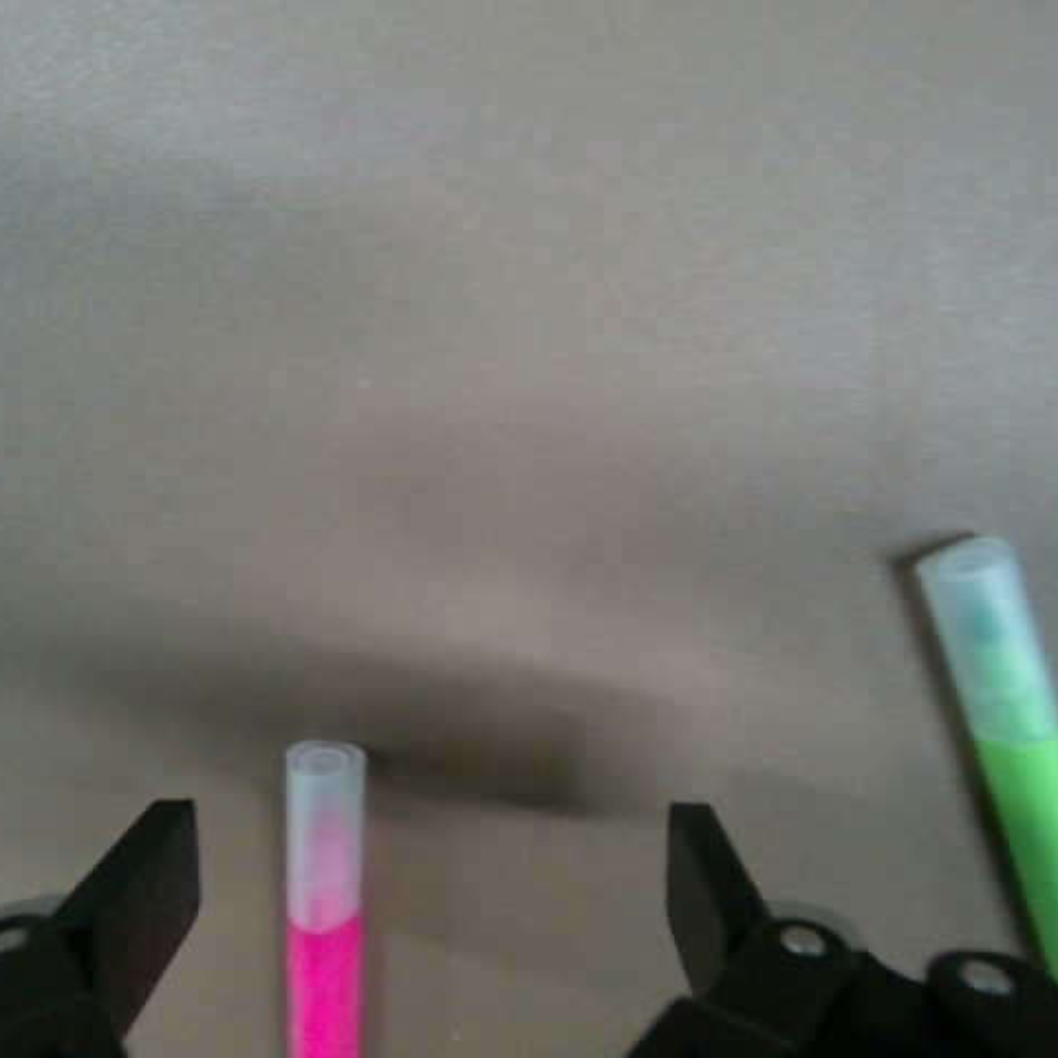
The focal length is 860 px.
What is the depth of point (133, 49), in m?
0.137
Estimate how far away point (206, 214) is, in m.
0.144
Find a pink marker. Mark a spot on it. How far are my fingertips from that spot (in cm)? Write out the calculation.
Where the fingertips would meet: at (433, 861), depth ≈ 16.4 cm
Pink marker: at (320, 770), depth ≈ 16.8 cm
Ahead = object depth − fingertip depth = 16.8 − 16.4 = 0.4 cm
Right of the fingertips ≈ -2.3 cm
Down from the fingertips ≈ -1.6 cm
Straight-line distance = √(ahead² + right² + down²) = √(0.4² + (-2.3)² + (-1.6)²) = 2.8 cm
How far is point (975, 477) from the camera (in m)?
0.149
